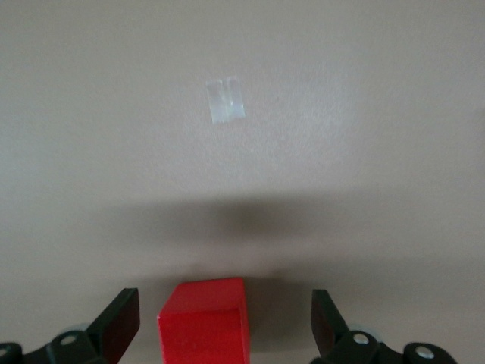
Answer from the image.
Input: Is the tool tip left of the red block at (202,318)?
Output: no
